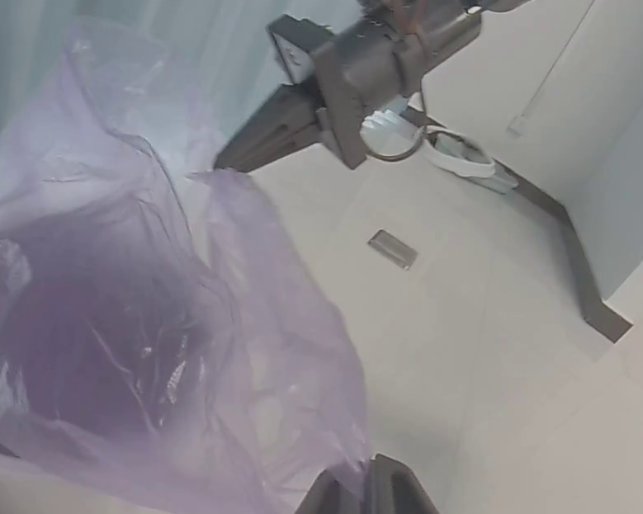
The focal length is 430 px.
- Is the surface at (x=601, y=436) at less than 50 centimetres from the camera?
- no
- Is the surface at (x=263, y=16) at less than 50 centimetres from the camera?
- no
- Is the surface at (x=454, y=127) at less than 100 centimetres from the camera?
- no
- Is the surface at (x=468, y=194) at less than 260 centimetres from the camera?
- yes
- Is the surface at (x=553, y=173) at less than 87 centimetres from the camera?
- no
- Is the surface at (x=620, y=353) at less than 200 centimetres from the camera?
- yes
